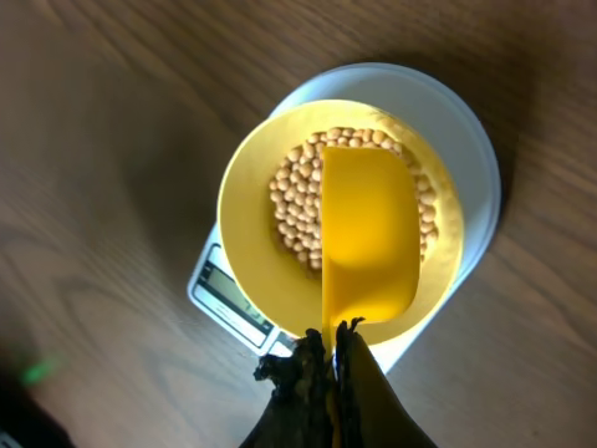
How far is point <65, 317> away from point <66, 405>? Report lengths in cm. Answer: Just about 10.0 centimeters.
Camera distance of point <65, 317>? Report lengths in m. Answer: Maybe 0.395 meters.
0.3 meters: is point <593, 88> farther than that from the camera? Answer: no
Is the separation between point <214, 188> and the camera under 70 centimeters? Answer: yes
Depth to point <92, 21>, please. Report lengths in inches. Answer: 12.4 inches from the camera.
